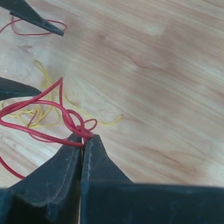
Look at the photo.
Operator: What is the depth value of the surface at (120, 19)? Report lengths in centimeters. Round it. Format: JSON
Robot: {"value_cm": 34}
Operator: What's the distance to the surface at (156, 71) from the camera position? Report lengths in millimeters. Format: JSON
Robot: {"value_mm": 330}
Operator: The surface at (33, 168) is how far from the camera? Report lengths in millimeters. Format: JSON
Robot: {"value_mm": 364}
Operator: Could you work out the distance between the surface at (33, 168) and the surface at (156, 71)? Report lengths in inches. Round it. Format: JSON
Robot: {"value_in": 8}
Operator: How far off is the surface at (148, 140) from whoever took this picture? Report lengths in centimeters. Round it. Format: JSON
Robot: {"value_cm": 33}
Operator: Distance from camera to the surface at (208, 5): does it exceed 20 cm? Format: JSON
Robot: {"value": true}
